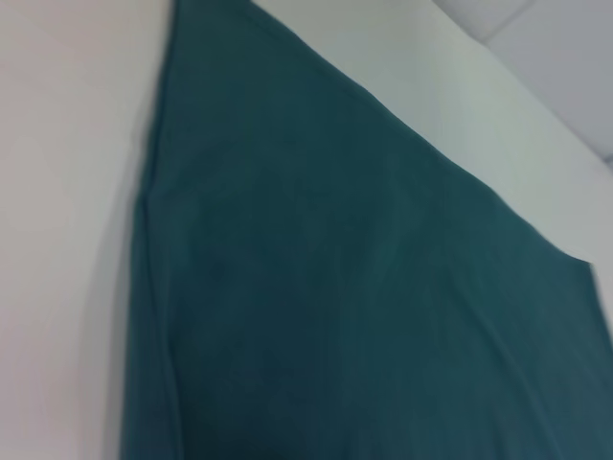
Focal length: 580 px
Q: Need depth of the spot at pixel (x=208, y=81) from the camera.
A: 352 millimetres.
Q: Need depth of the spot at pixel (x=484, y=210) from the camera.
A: 541 millimetres.
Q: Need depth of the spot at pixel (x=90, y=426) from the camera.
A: 205 millimetres.
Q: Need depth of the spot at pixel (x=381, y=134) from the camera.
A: 477 millimetres.
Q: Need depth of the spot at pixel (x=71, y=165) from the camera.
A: 257 millimetres.
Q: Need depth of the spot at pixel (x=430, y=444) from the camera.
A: 319 millimetres.
